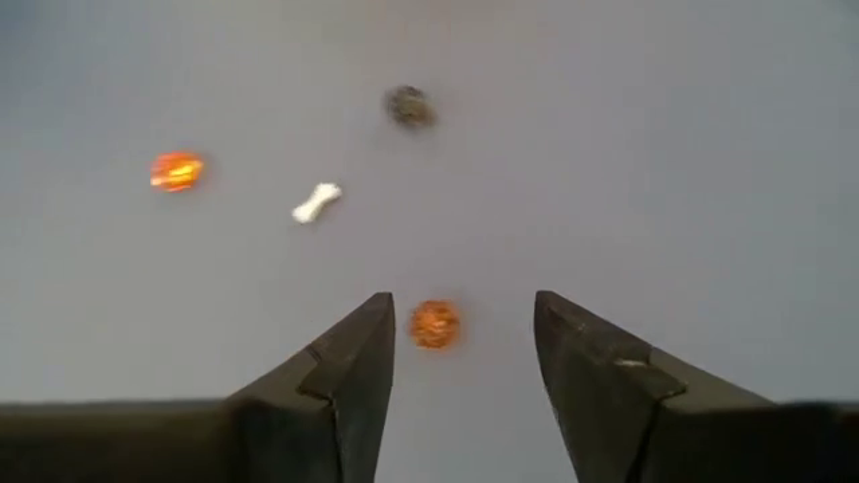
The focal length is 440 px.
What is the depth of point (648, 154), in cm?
20.2
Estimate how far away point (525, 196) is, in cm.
21.1
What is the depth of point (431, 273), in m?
0.21
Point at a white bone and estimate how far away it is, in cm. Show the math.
Pixel: (326, 193)
Edge pixels: (297, 221), (334, 184)
Apparent size = sqrt((334 - 297)**2 + (221 - 184)**2) = 52 px
Real size ~ 2.8 cm
Depth = focal length * real size / apparent size = 440 * 2.8 / 52 = 23.7 cm
